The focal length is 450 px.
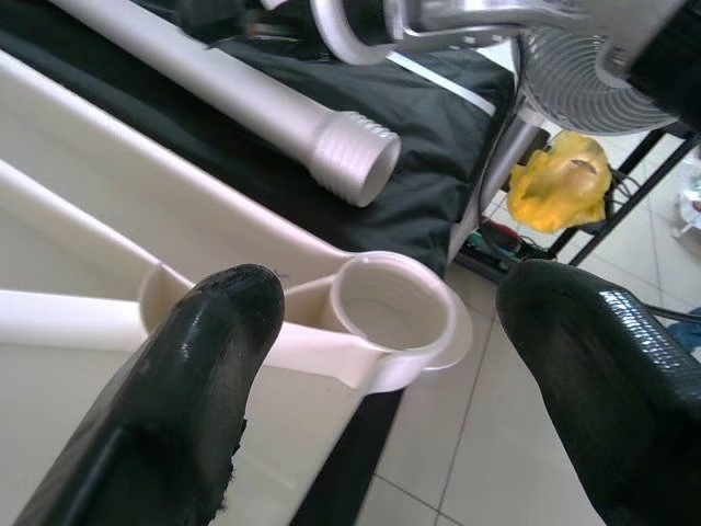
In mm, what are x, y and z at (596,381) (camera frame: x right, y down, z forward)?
(37, 18, 68)

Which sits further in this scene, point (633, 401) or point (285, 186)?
point (285, 186)

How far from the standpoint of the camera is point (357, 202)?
1.034 feet

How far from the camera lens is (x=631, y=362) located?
2.44 inches

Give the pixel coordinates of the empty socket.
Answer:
[393, 309]

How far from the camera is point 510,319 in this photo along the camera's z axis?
0.310ft

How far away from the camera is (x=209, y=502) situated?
0.217ft

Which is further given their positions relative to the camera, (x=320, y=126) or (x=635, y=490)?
(x=320, y=126)

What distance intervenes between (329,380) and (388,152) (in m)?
0.176

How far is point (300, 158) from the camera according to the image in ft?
1.060

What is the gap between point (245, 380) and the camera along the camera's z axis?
83 millimetres

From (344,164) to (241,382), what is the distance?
0.245 metres

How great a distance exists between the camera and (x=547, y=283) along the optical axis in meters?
0.083

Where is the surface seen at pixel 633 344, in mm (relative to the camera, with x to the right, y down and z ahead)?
(40, 12, 63)

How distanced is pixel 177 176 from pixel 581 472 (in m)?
0.249

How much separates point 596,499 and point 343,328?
0.139 meters

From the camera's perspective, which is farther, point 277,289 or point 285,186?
point 285,186

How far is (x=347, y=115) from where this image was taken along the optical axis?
0.323m
